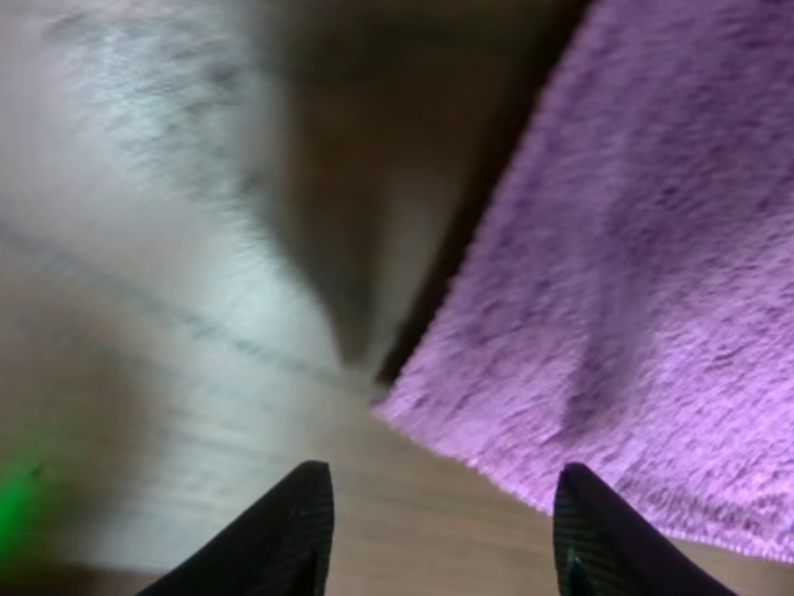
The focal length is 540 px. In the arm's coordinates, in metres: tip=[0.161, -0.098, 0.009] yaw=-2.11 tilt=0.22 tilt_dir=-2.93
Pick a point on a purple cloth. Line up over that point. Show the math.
Purple cloth: at (697, 331)
Going straight down, the gripper lands at: (419, 398)
Offset right in the picture ≈ 0.058 m
Offset up in the picture ≈ 0.012 m
Picture right, in the arm's axes = (cos(yaw), sin(yaw)) = (cos(-2.11), sin(-2.11)) = (-0.513, -0.858)
Picture up, in the arm's axes = (-sin(yaw), cos(yaw)) = (0.858, -0.513)
Move = offset right × picture right + offset up × picture up = 0.058 × (-0.513, -0.858) + 0.012 × (0.858, -0.513) = (-0.019, -0.056) m
New position = tip + move = (0.161, -0.098) + (-0.019, -0.056) = (0.142, -0.154) m
Length of the move = √((-0.019)² + (-0.056)²) = 0.059 m
Lined up to begin with (within 0.02 m)? 0.059 ≥ 0.02, so no
